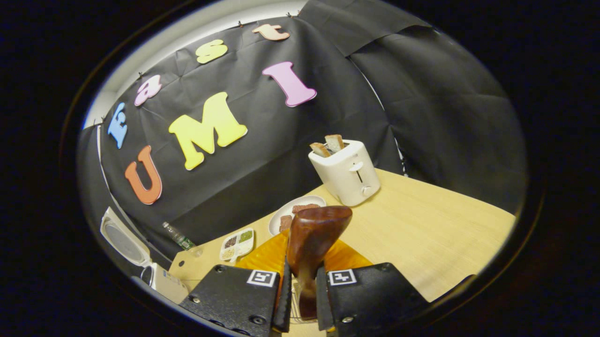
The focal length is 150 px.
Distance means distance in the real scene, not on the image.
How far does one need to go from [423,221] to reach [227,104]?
84.3 cm

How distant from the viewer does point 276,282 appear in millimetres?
61

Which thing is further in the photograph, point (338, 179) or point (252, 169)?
point (252, 169)

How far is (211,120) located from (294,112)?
392 millimetres

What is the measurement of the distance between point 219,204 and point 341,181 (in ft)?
1.825

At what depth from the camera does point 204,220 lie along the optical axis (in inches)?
23.08

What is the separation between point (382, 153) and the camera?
2.553 ft

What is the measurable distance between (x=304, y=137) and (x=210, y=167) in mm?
453

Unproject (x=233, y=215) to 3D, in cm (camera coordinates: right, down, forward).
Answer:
(-31.6, 22.8, 62.4)

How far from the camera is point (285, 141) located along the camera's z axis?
2.124ft

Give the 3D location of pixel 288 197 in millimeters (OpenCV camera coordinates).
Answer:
(-57, 136, 683)

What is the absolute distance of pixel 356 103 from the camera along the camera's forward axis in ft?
2.272

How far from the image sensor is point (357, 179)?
13.41 inches

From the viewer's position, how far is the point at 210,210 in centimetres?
59.4

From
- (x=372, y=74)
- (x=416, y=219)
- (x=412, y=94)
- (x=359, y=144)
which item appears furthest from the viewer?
(x=372, y=74)

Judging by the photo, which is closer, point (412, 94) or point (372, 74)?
point (412, 94)

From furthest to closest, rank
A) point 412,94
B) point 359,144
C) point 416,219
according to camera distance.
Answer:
point 412,94 → point 359,144 → point 416,219

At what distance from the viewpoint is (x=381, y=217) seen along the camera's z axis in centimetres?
29.4

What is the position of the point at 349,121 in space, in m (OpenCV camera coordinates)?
(0.246, -0.290, 0.701)

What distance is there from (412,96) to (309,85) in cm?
53.6

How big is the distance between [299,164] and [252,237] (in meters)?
0.397

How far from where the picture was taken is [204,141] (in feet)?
1.876

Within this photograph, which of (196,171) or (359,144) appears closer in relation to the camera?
(359,144)
